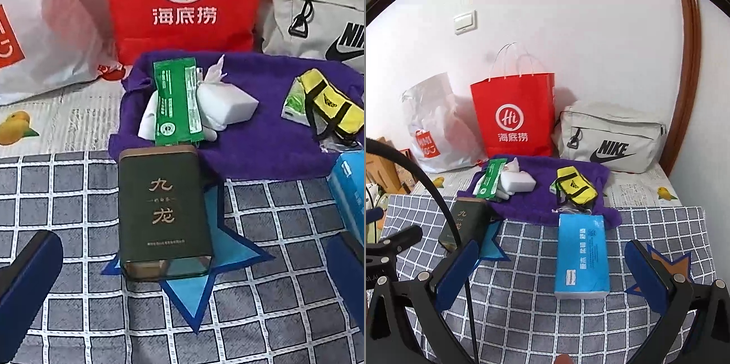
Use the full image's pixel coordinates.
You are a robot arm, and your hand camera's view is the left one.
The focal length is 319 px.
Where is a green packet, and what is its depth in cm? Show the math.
Location: (175, 102)
Opposite edges: (156, 103), (197, 101)
Span in pixels = sqrt((197 - 156)^2 + (103 - 101)^2) = 41 px
Real span: about 5.0 cm
Depth = focal length * real span / span in pixels = 319 * 5.0 / 41 = 38.9 cm
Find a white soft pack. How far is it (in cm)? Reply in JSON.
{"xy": [229, 102], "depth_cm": 36.2}
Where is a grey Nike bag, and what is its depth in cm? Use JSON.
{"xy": [345, 22], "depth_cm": 45.9}
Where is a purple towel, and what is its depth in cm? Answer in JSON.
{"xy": [252, 141], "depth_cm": 40.2}
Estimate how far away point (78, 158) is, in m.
0.36
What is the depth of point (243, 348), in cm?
24.2
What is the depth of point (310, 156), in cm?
34.8
